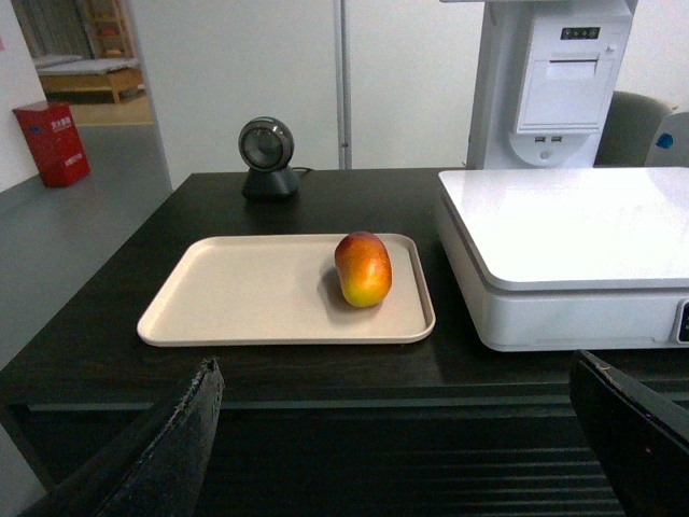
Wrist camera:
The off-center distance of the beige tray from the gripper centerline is 14 centimeters left.
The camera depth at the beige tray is 50 centimeters.
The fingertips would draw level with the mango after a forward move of 31 centimeters.
